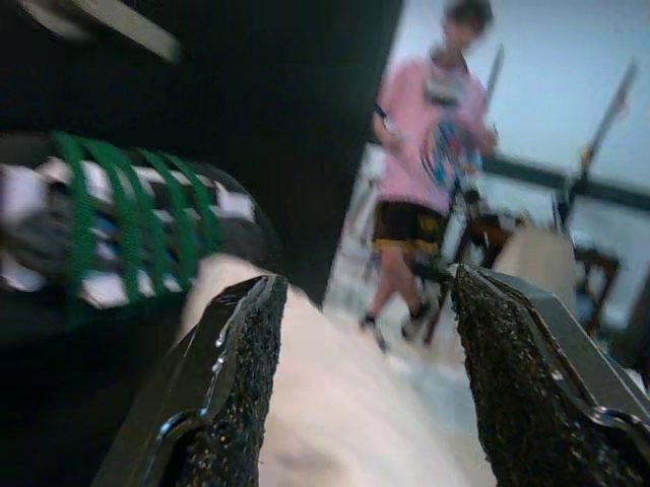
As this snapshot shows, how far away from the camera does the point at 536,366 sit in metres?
0.068

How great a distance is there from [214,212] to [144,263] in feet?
0.349

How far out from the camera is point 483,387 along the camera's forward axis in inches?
3.40

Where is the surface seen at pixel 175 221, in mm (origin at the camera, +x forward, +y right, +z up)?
(417, -158, 23)

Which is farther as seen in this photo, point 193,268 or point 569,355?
point 193,268

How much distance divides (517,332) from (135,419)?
0.214 feet

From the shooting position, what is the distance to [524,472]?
0.229 ft

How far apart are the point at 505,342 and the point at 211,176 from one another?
1.502ft

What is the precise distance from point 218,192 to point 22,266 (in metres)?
0.216

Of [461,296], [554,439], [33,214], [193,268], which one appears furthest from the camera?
[193,268]

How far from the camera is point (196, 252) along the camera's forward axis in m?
0.438

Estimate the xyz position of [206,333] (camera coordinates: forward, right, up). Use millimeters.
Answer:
(76, -23, -17)

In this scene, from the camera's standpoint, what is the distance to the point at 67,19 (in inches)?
15.18

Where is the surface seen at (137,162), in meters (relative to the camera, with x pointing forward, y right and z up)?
(0.404, -0.191, 0.080)

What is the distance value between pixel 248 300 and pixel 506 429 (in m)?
0.056

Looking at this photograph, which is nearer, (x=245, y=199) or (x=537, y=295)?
(x=537, y=295)

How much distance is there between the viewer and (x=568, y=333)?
7.0cm

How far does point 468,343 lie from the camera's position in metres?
0.100

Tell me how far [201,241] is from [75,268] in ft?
0.438

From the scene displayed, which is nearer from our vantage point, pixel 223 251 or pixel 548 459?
pixel 548 459

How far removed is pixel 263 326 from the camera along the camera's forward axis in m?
0.089

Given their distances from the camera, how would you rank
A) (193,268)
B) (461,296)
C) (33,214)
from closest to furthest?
(461,296) → (33,214) → (193,268)

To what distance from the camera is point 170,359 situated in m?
0.071
